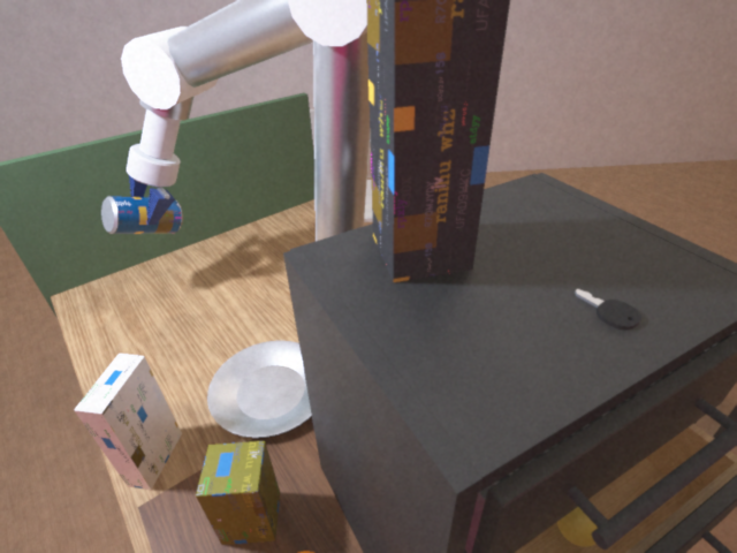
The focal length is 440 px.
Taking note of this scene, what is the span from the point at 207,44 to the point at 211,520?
23.62 inches

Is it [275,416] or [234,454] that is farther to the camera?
[275,416]

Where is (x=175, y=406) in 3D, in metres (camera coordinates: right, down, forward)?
(-0.314, 0.211, 0.725)

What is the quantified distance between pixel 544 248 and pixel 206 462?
432 millimetres

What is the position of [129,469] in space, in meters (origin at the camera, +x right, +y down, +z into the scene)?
(-0.314, 0.254, 0.585)

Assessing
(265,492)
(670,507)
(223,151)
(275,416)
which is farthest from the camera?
(223,151)

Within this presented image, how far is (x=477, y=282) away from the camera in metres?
0.36

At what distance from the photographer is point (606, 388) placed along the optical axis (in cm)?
27.7

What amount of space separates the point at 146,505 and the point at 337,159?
527 millimetres

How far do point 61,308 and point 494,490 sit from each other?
0.99m

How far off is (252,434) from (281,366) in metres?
0.15

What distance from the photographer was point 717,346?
32.7cm

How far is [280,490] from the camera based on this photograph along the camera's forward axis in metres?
0.61

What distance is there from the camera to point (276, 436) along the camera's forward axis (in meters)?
0.67

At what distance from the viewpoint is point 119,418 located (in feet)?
1.77

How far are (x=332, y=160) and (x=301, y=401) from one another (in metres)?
0.38

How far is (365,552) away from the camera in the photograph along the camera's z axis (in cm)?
52.5

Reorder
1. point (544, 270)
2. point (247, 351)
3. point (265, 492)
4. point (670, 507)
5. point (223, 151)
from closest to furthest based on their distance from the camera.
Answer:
point (544, 270), point (670, 507), point (265, 492), point (247, 351), point (223, 151)

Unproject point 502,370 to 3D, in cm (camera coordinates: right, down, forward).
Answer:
(8.8, 6.2, 29.1)

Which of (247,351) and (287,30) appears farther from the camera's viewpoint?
(247,351)

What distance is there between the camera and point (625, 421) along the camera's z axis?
0.917ft

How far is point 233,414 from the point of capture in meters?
0.69

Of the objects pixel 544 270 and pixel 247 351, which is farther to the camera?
pixel 247 351
